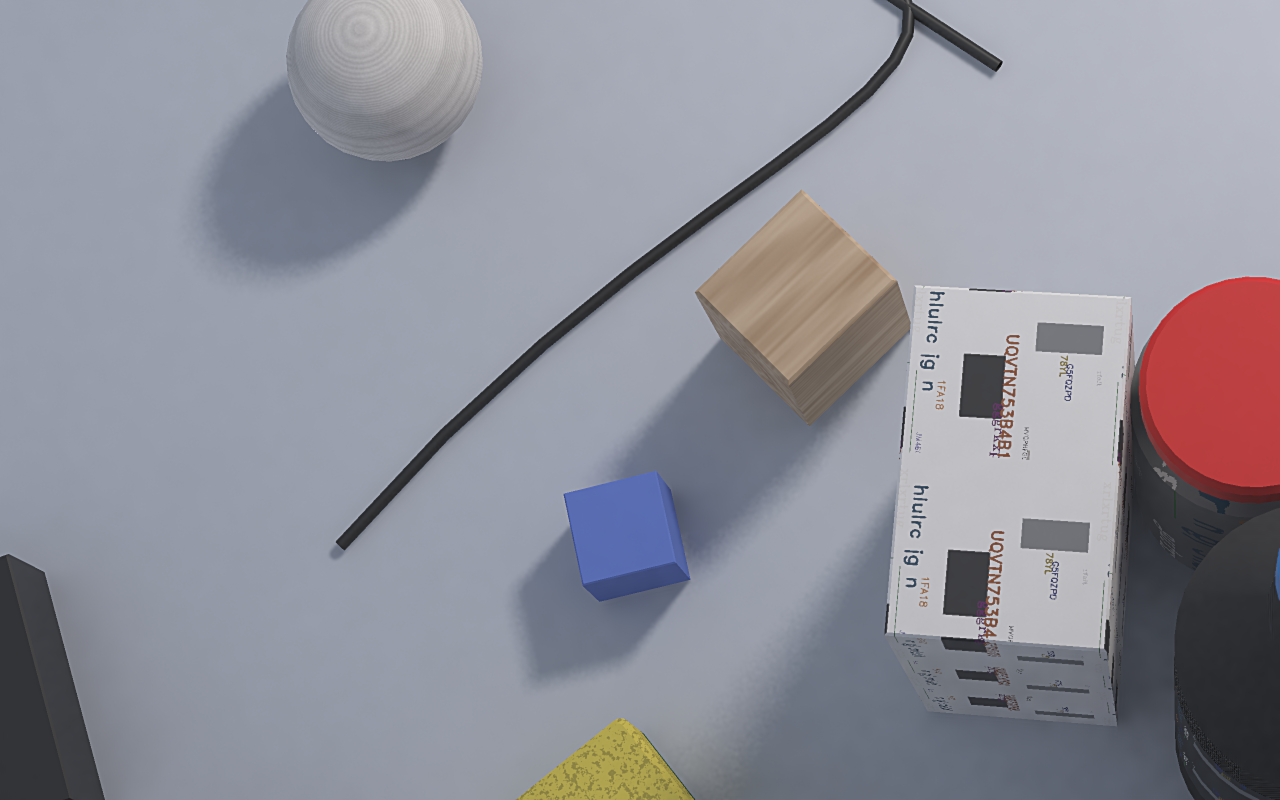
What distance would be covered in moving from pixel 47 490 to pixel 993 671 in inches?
14.03

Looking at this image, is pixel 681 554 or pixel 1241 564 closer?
pixel 1241 564

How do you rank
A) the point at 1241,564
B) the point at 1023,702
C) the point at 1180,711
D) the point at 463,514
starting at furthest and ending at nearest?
the point at 463,514
the point at 1023,702
the point at 1180,711
the point at 1241,564

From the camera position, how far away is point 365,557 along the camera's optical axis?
104.2 cm

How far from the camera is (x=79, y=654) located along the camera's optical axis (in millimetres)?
1051

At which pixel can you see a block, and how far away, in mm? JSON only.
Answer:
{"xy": [805, 307], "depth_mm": 975}

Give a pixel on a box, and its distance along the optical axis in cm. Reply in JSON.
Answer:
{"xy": [1014, 504], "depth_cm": 85.1}

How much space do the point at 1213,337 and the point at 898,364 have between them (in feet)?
0.555

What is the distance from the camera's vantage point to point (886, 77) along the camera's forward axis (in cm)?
104.8

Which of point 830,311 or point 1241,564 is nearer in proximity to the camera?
point 1241,564

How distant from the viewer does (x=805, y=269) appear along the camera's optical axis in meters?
0.978

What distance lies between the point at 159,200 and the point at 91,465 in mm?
97

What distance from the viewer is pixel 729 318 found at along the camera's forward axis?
0.978 m

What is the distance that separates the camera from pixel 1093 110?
1.036 m

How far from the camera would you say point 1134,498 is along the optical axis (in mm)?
1003

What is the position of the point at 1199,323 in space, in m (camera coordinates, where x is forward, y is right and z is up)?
(0.878, 0.160, 0.022)

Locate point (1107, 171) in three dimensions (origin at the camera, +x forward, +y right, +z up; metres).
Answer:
(1.030, 0.157, 0.077)

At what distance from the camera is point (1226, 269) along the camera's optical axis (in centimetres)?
101.6

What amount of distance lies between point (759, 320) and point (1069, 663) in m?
0.170
